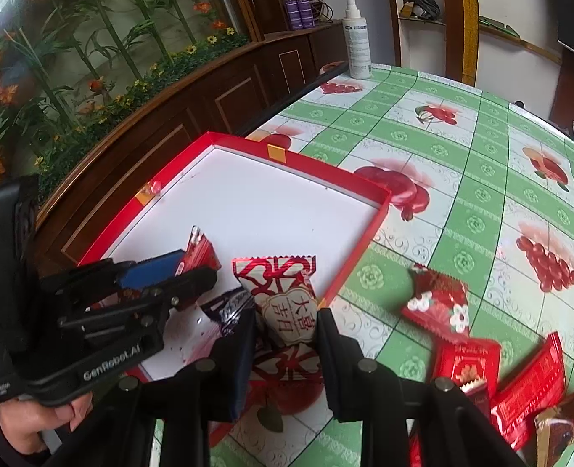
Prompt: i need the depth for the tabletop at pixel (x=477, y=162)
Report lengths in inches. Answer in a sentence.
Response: The range from the camera to the tabletop at pixel (x=477, y=162) is 9.9 in.

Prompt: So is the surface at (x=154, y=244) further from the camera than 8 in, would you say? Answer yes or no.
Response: Yes

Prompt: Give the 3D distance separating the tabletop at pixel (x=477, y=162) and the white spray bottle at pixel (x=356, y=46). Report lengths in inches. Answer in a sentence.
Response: A straight line from the tabletop at pixel (x=477, y=162) to the white spray bottle at pixel (x=356, y=46) would be 12.3 in long.

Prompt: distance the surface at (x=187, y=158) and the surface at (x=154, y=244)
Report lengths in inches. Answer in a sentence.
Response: The Euclidean distance from the surface at (x=187, y=158) to the surface at (x=154, y=244) measures 5.0 in.

